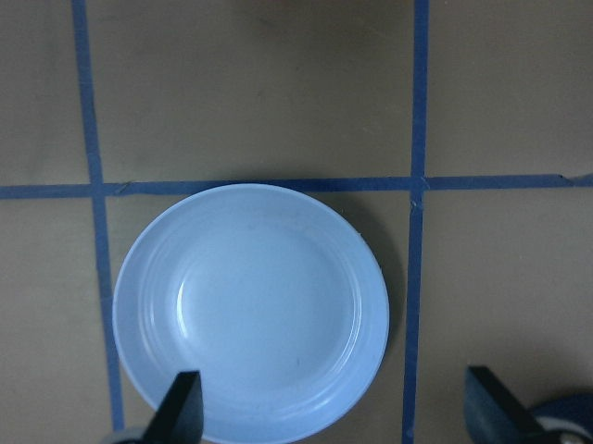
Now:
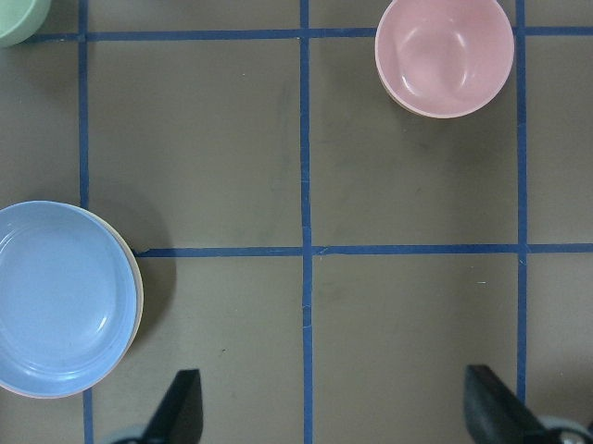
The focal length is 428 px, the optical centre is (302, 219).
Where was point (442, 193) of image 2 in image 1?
[295, 100]
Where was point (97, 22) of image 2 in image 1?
out of view
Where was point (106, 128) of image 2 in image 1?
out of view
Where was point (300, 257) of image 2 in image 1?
[88, 199]
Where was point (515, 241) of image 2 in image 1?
[407, 173]
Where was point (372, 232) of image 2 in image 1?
[192, 161]
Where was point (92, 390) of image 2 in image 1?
out of view
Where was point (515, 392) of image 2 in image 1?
[402, 385]
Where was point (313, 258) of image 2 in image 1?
[107, 200]
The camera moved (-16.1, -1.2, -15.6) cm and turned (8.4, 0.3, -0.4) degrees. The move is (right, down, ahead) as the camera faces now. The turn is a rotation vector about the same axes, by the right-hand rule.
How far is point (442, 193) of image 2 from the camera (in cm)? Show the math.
Same point in image 1: (295, 100)
Lens distortion: small
With the camera's turn undone = (295, 100) rotated by (-8.4, -0.3, 0.4) degrees = (294, 165)
Parallax in x = 294 - 442 = -148 px
Pixels from centre = 294 - 302 = -8 px
Depth = (focal length · move right - pixels from centre · move ahead) / parallax = (428 · (-16.1) - (-8) · (-15.6)) / (-148) = (-6890.8 - 124.8) / (-148) = -7015.6 / (-148) = 47.4 cm
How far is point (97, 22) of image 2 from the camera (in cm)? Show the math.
Same point in image 1: out of view, so can't triangulate
Depth by eye ≈ 47.1 cm
